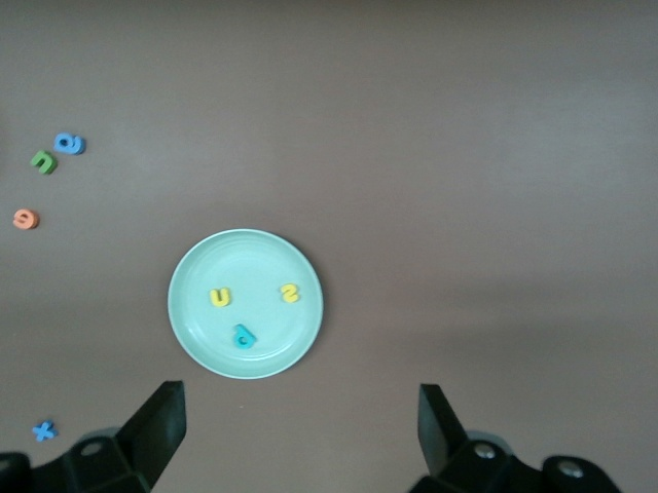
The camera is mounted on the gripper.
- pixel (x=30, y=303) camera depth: 54.0 cm.
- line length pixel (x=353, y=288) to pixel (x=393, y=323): 7.2 cm.
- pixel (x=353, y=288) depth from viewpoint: 53.3 cm.
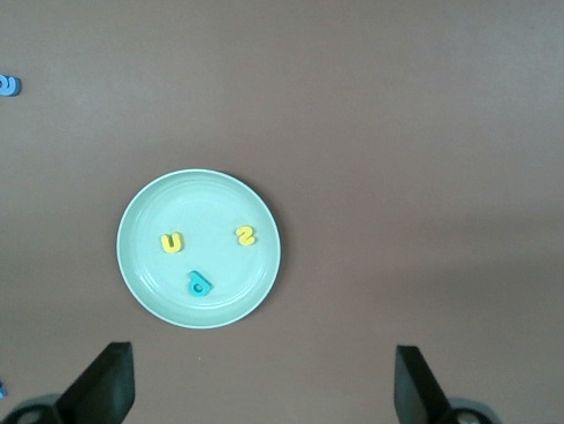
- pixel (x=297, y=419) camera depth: 60.4 cm.
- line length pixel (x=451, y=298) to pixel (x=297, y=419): 26.0 cm.
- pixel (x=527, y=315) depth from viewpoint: 56.5 cm.
